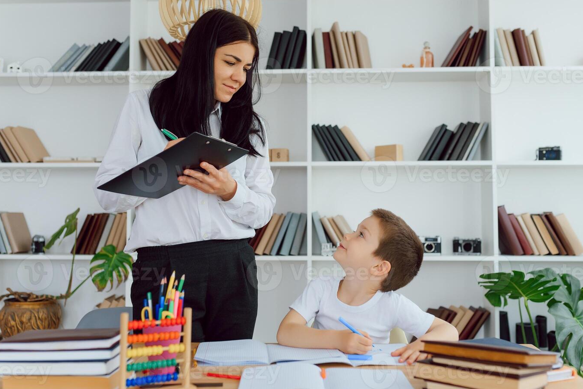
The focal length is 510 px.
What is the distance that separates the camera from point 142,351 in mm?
907

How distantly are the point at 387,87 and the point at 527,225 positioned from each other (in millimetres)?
1158

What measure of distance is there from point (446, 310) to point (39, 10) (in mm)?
3160

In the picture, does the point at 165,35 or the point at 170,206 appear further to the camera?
the point at 165,35

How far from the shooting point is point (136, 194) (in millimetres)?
1362

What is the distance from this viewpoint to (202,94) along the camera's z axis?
158 centimetres

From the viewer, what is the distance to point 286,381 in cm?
97

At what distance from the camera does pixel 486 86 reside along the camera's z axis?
2978mm

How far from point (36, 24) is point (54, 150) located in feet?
2.73

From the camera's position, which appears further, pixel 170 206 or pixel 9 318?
pixel 9 318

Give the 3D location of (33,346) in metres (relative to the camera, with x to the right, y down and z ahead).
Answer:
(-0.45, 0.27, 0.91)

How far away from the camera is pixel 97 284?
8.87 ft

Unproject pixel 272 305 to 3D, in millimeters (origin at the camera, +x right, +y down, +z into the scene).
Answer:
(-119, 688, 3205)

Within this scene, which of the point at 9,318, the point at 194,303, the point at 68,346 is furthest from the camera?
the point at 9,318

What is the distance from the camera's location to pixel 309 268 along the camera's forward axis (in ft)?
9.53

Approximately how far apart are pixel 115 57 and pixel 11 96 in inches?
32.1

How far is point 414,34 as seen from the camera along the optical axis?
3.20 m

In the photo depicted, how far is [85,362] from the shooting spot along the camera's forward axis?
0.91 metres

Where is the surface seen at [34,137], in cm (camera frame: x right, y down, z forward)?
(-160, -35, 321)

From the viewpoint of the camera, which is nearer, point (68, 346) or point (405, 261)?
point (68, 346)

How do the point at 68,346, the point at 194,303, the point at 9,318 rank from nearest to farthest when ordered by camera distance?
the point at 68,346 → the point at 194,303 → the point at 9,318

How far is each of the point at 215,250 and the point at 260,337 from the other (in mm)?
1817

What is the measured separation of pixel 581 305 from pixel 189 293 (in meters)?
1.73
